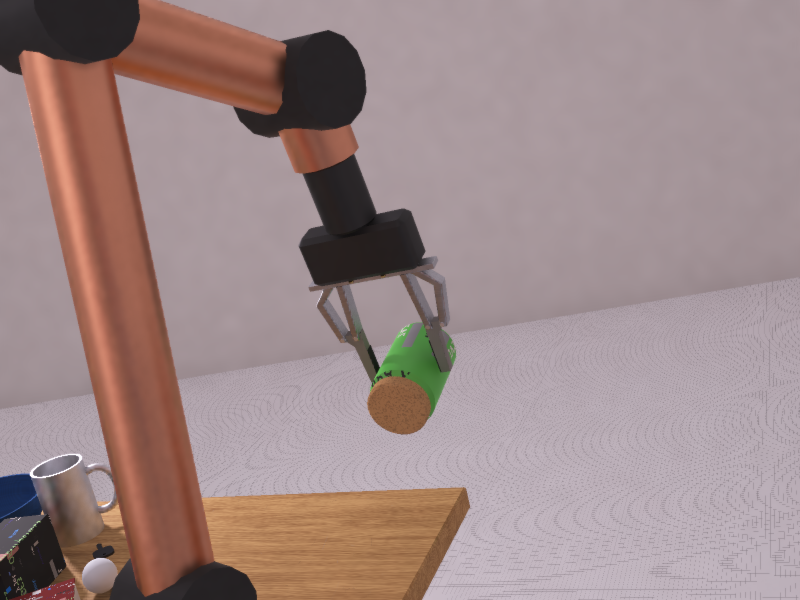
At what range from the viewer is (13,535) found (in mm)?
1195

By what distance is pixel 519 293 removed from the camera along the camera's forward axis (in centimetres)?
458.1

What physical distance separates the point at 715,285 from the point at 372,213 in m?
3.788

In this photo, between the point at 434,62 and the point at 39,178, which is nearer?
the point at 434,62

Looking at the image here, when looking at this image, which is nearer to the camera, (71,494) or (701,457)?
(71,494)

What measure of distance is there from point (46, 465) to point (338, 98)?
0.738 m

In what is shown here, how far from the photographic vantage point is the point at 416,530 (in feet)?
3.761

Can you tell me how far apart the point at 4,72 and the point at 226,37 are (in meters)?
4.242

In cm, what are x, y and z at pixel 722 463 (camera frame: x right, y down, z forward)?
(94.7, 48.0, 296.5)

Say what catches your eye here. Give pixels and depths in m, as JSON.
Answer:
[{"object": "ball", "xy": [99, 575], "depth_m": 1.149}, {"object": "jar", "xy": [408, 382], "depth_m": 0.961}]

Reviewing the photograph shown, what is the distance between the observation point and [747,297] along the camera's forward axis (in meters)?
4.282

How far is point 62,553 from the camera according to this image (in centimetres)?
129.3

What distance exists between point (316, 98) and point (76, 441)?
3.889 m

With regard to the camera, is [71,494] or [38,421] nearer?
[71,494]

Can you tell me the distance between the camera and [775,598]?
231.1 cm

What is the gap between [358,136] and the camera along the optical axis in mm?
4470

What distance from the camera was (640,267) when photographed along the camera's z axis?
4468 millimetres

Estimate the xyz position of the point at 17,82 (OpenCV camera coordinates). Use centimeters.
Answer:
(-174.9, -99.5, 461.6)
